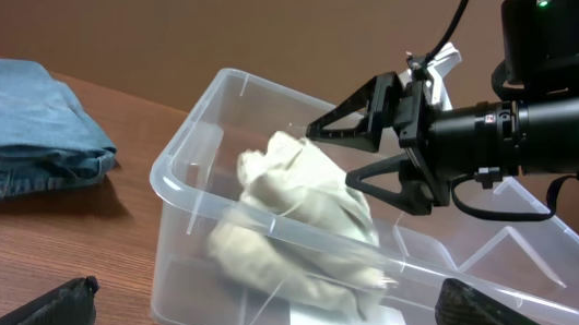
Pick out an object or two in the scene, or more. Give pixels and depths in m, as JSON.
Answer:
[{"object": "container", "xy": [180, 160], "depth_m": 0.231}]

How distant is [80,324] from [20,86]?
41.8cm

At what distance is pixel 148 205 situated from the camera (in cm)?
36.2

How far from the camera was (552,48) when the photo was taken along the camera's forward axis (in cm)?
22.6

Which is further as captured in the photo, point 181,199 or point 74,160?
point 74,160

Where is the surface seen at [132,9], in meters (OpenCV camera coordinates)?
(-0.226, -0.221, 0.501)

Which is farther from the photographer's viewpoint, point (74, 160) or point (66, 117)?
point (66, 117)

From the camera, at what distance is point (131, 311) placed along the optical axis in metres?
0.256

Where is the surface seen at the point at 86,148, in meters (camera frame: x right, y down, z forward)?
(-0.192, -0.013, 0.324)

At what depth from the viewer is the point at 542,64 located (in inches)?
9.09

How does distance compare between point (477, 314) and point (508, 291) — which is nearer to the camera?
point (477, 314)

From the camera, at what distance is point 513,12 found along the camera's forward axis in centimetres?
23.8

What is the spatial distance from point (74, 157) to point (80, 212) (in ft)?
0.169

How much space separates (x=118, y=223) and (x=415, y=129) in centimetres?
27.2

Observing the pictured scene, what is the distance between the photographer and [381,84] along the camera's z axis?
28.1 centimetres

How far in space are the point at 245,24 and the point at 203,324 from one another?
1.382 feet

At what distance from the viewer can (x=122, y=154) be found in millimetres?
422

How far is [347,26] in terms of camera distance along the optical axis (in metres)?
0.539
